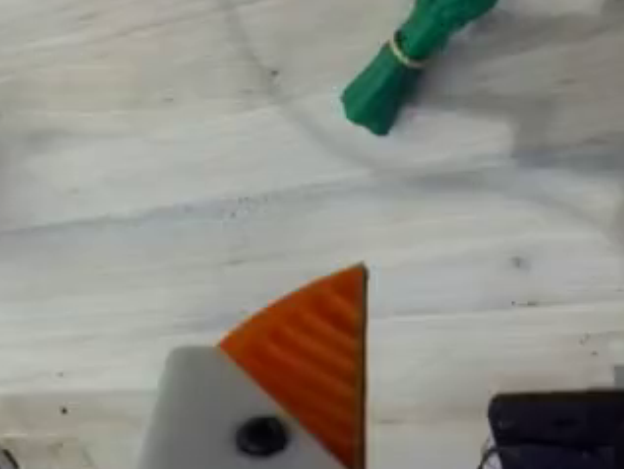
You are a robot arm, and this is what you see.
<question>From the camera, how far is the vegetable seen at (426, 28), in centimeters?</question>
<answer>31.2</answer>
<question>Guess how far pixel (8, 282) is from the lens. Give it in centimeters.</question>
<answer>52.8</answer>
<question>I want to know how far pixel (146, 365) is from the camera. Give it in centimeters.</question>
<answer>52.0</answer>
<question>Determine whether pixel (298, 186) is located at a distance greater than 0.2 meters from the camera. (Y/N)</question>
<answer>Y.</answer>
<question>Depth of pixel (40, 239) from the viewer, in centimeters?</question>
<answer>49.5</answer>
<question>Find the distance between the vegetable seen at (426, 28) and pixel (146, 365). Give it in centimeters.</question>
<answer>32.4</answer>
